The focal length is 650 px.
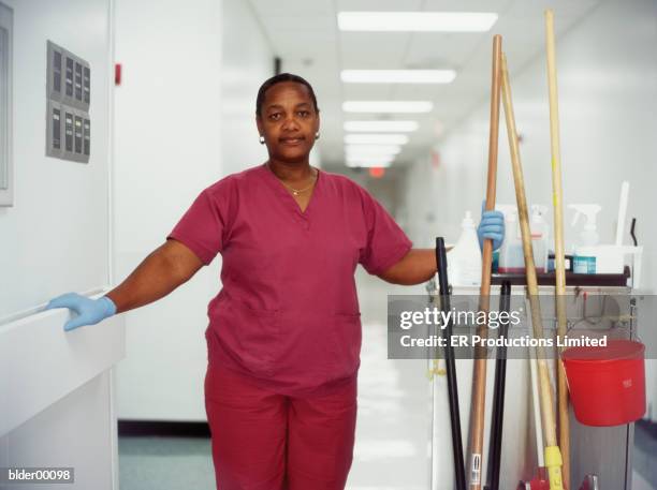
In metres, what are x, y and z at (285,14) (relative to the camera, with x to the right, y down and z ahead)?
(-0.27, -1.45, 4.12)

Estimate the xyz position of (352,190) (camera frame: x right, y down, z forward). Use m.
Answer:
(0.06, -0.14, 1.72)

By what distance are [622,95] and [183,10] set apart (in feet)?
8.23

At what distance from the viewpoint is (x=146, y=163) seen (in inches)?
119

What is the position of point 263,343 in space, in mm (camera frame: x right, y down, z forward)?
(-156, 237, 1566)

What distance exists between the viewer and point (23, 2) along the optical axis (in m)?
1.32

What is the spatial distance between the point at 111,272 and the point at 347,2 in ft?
8.56

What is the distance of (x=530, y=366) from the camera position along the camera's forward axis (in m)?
1.87

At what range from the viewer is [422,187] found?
14344 millimetres

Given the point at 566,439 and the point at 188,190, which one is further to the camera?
the point at 188,190

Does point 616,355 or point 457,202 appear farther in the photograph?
point 457,202

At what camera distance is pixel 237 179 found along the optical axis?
165 centimetres

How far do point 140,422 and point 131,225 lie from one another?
3.13 feet

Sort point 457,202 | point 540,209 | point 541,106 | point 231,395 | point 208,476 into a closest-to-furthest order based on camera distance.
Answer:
point 231,395, point 540,209, point 208,476, point 541,106, point 457,202

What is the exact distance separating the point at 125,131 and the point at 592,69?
3015 millimetres

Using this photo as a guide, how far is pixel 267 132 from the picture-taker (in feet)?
5.31

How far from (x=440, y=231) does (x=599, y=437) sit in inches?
372

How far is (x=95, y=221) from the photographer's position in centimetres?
174

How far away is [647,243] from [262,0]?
256 centimetres

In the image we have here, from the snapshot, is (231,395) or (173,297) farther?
(173,297)

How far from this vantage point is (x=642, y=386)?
1.69 m

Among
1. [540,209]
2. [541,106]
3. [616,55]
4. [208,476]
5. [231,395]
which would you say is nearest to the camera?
[231,395]

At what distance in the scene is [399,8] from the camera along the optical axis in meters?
3.96
